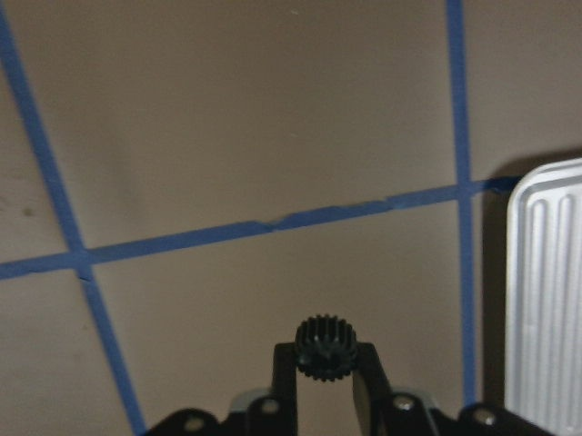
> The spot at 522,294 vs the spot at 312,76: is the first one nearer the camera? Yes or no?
No
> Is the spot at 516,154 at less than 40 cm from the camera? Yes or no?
Yes
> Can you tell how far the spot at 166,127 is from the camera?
23.2 cm
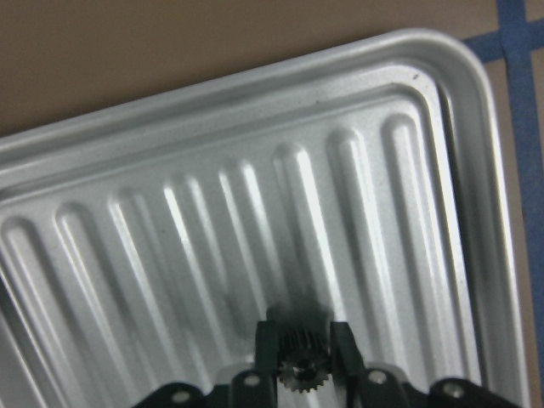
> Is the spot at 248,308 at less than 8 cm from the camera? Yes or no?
No
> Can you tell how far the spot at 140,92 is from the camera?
13.6 cm
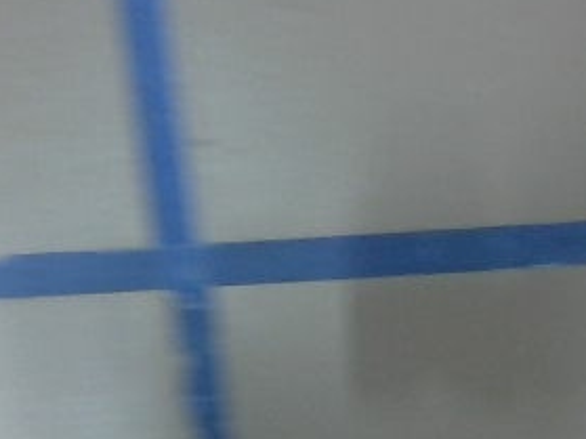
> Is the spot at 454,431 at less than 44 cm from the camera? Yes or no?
Yes
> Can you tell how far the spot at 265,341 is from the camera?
23.5 cm
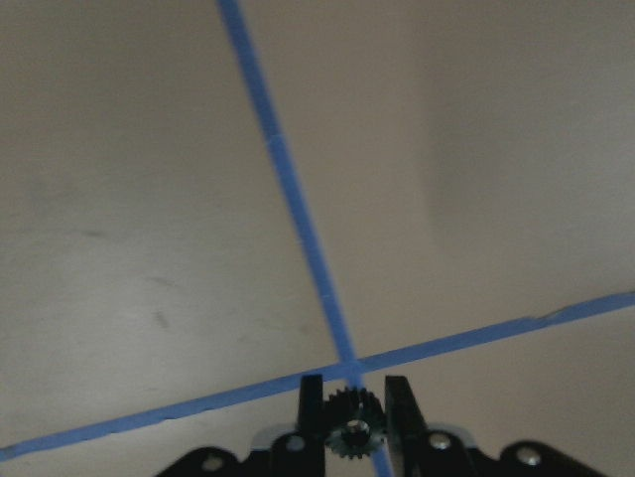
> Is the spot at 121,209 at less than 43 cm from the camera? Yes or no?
Yes
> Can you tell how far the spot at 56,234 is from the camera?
24.4 cm
